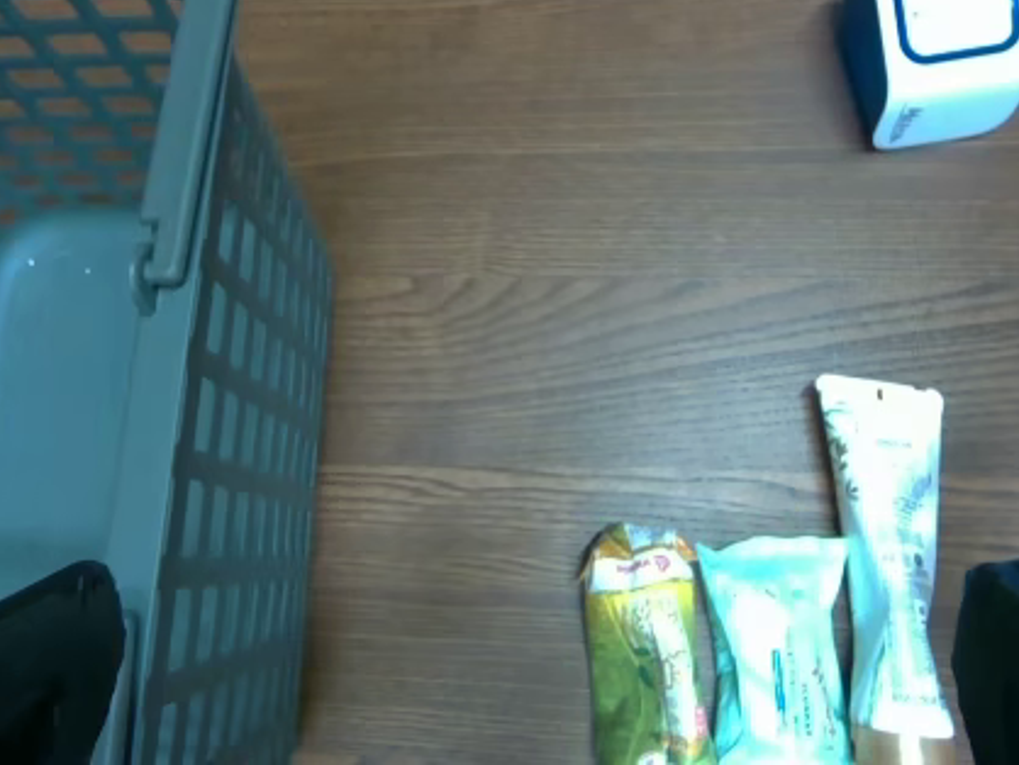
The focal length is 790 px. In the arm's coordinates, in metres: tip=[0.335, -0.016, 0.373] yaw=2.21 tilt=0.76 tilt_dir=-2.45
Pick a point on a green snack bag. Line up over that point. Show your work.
Green snack bag: at (637, 571)
Going straight down, the gripper lands at: (554, 582)
Error right in the image ≈ 0.045 m
Error up in the image ≈ 0.007 m
Image right, in the arm's axes = (cos(yaw), sin(yaw)) = (cos(2.21), sin(2.21)) = (-0.597, 0.803)
Image up, in the arm's axes = (-sin(yaw), cos(yaw)) = (-0.803, -0.597)
Move = error right × image right + error up × image up = 0.045 × (-0.597, 0.803) + 0.007 × (-0.803, -0.597) = (-0.032, 0.032) m
Target = tip + move = (0.335, -0.016) + (-0.032, 0.032) = (0.303, 0.016) m
Distance to move = √((-0.032)² + 0.032²) = 0.045 m
Lined up before moving (within 0.02 m)? 0.045 ≥ 0.02, so no
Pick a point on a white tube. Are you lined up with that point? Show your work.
White tube: at (881, 415)
Going straight down, the gripper lands at: (554, 582)
Error right in the image ≈ 0.188 m
Error up in the image ≈ 0.092 m
Image right, in the arm's axes = (cos(yaw), sin(yaw)) = (cos(2.21), sin(2.21)) = (-0.597, 0.803)
Image up, in the arm's axes = (-sin(yaw), cos(yaw)) = (-0.803, -0.597)
Move = error right × image right + error up × image up = 0.188 × (-0.597, 0.803) + 0.092 × (-0.803, -0.597) = (-0.186, 0.096) m
Target = tip + move = (0.335, -0.016) + (-0.186, 0.096) = (0.149, 0.080) m
Distance to move = √((-0.186)² + 0.096²) = 0.209 m
Lined up (within 0.02 m)? 0.209 ≥ 0.02, so no
